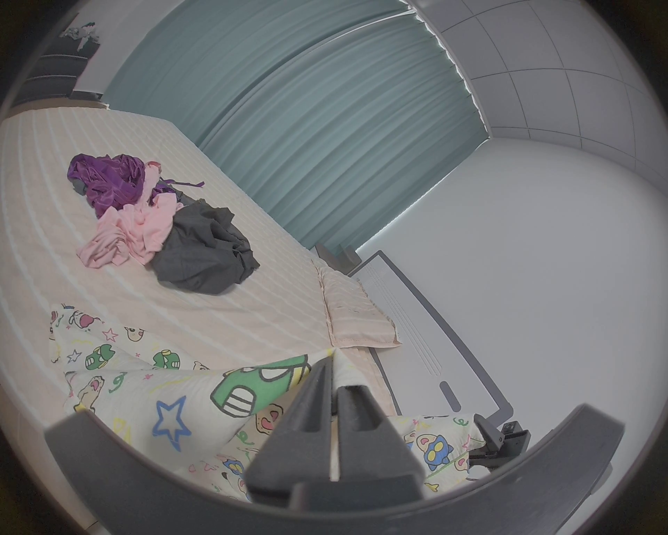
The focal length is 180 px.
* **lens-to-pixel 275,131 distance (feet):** 4.0
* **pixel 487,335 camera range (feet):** 2.1
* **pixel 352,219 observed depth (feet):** 5.8
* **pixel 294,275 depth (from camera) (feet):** 3.0
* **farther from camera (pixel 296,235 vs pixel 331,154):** pixel 296,235
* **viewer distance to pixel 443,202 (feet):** 4.7
